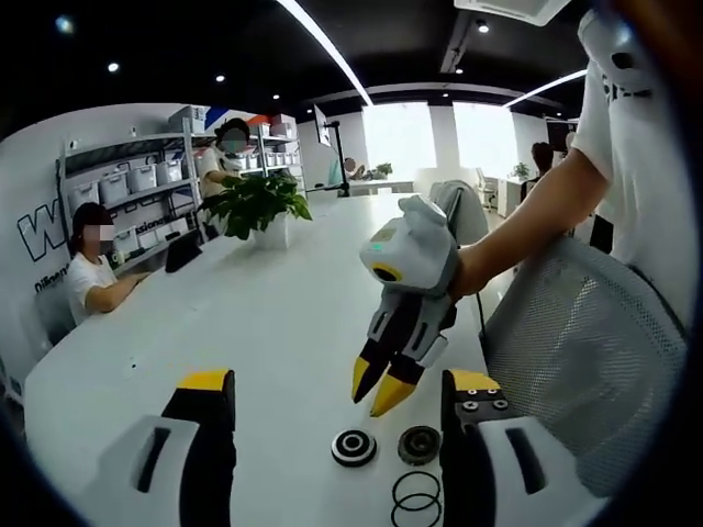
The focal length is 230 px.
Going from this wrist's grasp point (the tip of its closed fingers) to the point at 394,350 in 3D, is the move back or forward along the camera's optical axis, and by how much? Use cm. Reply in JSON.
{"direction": "forward", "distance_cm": 9.9}

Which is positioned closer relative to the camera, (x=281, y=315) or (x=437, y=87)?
(x=281, y=315)

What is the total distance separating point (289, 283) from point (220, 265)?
0.38 m

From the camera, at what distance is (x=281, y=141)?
12.864 ft

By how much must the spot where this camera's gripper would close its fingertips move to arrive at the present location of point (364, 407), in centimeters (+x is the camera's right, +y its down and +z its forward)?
(1.6, 10.2, 11.6)

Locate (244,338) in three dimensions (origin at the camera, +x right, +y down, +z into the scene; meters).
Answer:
(-0.181, 0.125, 0.369)

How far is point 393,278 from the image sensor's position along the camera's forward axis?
7.61 inches

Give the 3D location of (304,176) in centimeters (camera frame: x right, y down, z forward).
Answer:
(-109.1, -237.9, 563.3)

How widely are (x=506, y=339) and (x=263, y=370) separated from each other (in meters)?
0.34

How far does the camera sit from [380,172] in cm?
426.3

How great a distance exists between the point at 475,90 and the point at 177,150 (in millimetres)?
5698

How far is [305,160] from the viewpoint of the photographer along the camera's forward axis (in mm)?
5483

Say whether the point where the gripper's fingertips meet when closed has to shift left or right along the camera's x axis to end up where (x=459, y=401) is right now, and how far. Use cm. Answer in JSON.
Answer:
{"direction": "right", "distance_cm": 4.2}

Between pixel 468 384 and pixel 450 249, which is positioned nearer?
pixel 468 384

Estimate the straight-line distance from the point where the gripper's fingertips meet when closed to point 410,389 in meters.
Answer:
0.10

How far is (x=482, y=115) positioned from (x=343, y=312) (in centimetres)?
613.5

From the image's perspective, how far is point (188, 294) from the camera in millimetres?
557

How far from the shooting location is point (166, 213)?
226.1 centimetres

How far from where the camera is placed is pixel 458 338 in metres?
0.31

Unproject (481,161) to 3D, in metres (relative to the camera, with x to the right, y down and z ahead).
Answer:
(3.250, -2.559, 4.498)

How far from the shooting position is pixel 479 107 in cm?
391.2

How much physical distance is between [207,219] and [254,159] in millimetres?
2394

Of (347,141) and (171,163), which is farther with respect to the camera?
(347,141)

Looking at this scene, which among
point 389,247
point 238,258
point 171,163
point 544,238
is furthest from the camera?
point 171,163

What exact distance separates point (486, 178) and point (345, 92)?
3.58 m

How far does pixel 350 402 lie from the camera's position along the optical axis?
0.790 ft

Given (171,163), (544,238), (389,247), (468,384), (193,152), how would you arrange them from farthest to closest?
(193,152), (171,163), (544,238), (389,247), (468,384)
